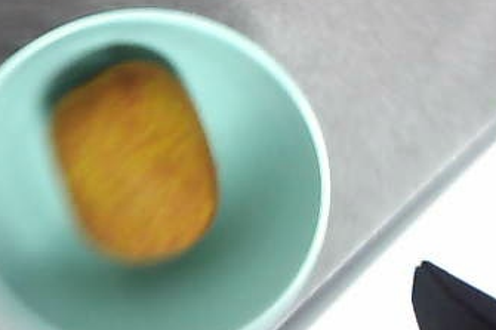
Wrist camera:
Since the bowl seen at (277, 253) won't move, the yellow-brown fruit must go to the right in the image to meet it.
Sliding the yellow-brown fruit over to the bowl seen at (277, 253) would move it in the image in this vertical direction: down.
